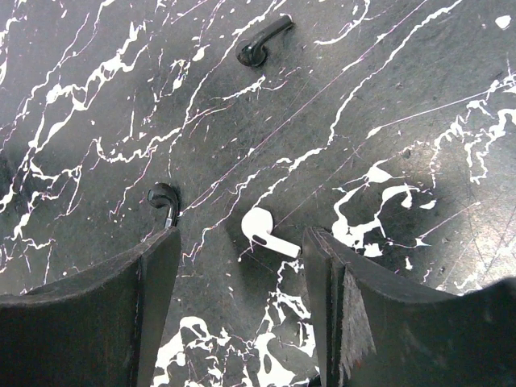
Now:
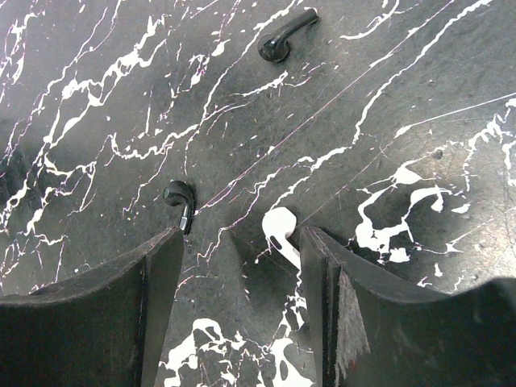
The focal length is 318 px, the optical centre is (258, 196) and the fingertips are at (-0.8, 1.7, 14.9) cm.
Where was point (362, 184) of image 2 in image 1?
[337, 183]
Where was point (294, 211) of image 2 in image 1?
[273, 210]
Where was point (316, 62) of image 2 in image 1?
[292, 66]
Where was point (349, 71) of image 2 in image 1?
[323, 75]
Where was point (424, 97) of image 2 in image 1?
[393, 100]
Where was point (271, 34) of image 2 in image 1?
[248, 39]
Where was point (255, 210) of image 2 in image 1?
[236, 210]
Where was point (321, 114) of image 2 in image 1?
[297, 117]
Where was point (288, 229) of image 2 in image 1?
[267, 228]
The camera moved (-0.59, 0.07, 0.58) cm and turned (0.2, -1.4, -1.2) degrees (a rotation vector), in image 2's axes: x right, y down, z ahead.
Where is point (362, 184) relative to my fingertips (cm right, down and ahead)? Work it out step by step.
In image 1: (337, 183)
Lens distortion: small
Without the rotation = (337, 183) rotated by (-0.2, 1.4, 1.2) degrees = (346, 186)
Parallax in x = 346 - 362 = -16 px
Pixels from centre = 346 - 258 = 88 px
Depth = (focal length * move right - pixels from centre * move ahead) / parallax = (318 * (-0.59) - 88 * 0.58) / (-16) = (-187.62 - 51.04) / (-16) = -238.66 / (-16) = 14.9 cm
Right of the camera = (x - centre x) * depth / focal length = (362 - 258) * 14.9 / 318 = 4.9 cm
Down from the camera = (y - centre y) * depth / focal length = (184 - 196) * 14.9 / 318 = -0.6 cm
Offset = (right, down, depth) - fingertips = (4.9, -0.6, 14.9) - (-0.8, 1.7, 14.9) = (5.7, -2.3, 0.0) cm
Between the fingers? no
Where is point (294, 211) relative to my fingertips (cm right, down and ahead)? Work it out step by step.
In image 1: (273, 210)
Lens distortion: small, but the point shifts too little to triangulate reliably
Estimated depth ~ 15.9 cm
Right of the camera = (x - centre x) * depth / focal length = (294 - 258) * 15.9 / 318 = 1.8 cm
Down from the camera = (y - centre y) * depth / focal length = (211 - 196) * 15.9 / 318 = 0.8 cm
Offset = (right, down, depth) - fingertips = (1.8, 0.8, 15.9) - (-0.8, 1.7, 14.9) = (2.6, -0.9, 1.0) cm
Between the fingers? maybe
